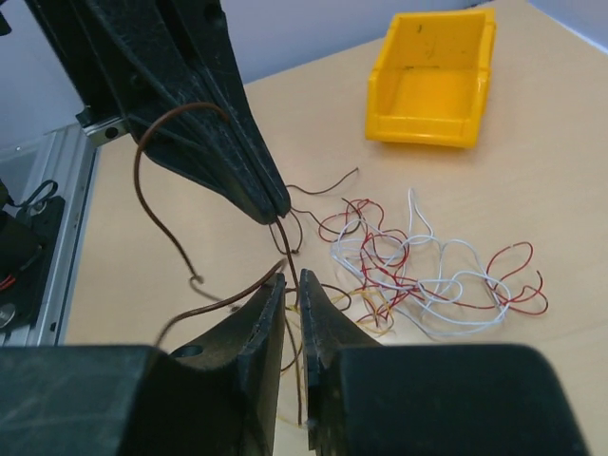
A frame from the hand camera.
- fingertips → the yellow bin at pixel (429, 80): 45 centimetres.
